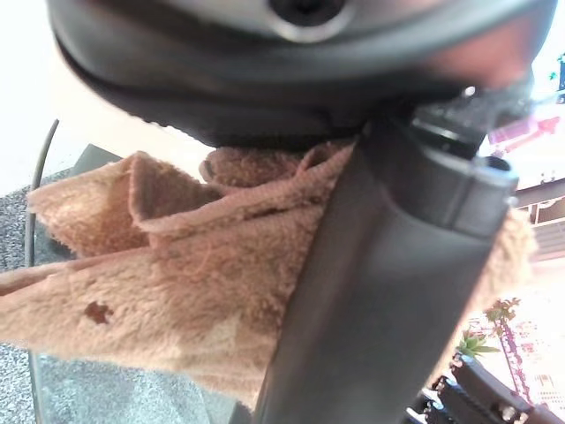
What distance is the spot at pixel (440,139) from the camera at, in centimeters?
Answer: 6.1 centimeters
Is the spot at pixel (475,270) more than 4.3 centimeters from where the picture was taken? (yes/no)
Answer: Yes
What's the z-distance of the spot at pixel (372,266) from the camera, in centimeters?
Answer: 7.2 centimeters
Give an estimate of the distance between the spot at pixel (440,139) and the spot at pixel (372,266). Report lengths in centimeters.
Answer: 3.5 centimeters
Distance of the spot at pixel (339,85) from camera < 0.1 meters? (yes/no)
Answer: Yes
